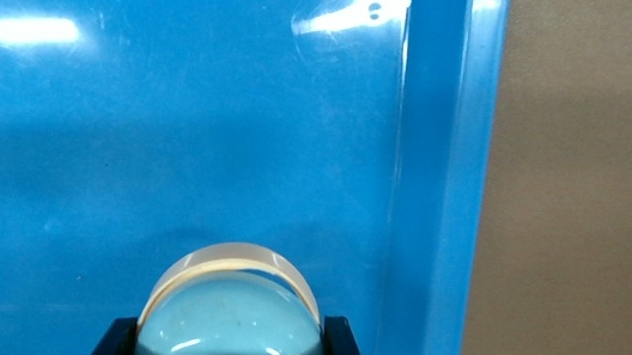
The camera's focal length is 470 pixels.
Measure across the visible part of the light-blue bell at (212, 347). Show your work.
Actual span ≈ 5.4 cm
Endpoints: (135, 347), (323, 347)
Apparent span = 323 - 135 = 188 px
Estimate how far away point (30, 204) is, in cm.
19.6
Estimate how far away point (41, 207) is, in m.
0.196
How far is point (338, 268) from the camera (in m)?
0.197
